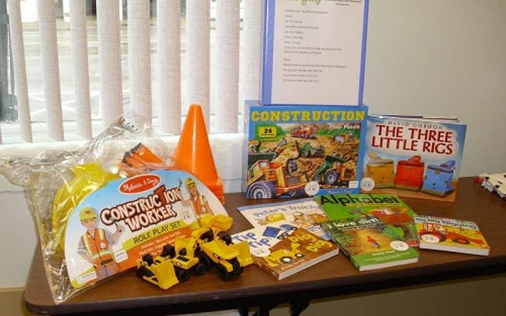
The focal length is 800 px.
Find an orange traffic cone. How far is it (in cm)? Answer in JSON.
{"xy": [198, 152], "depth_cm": 195.4}
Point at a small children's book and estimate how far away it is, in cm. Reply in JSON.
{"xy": [412, 157], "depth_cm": 206.8}
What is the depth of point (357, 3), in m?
1.993
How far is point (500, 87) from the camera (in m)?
2.357
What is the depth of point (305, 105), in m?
2.004
